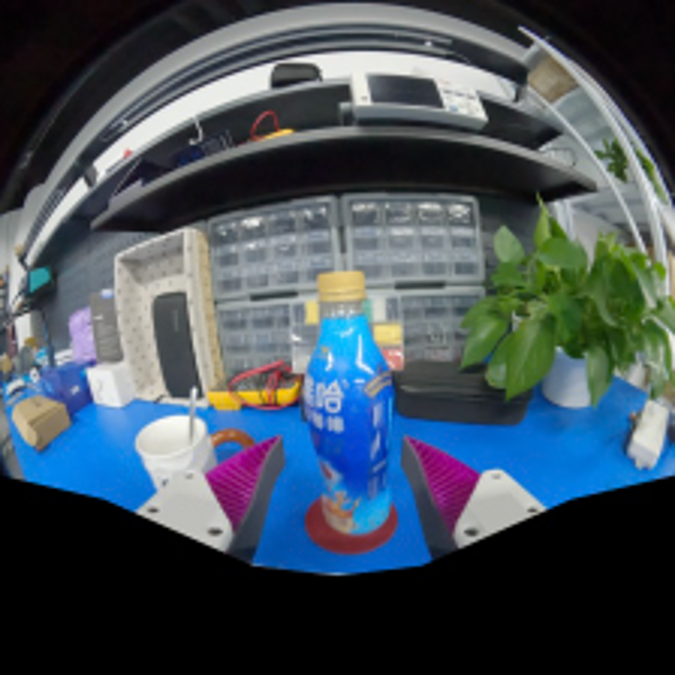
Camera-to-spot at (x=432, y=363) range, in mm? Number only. 432
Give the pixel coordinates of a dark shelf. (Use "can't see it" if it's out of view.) (x=302, y=146)
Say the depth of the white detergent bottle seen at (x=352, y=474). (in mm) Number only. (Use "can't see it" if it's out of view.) can't see it
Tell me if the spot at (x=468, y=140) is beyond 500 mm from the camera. no
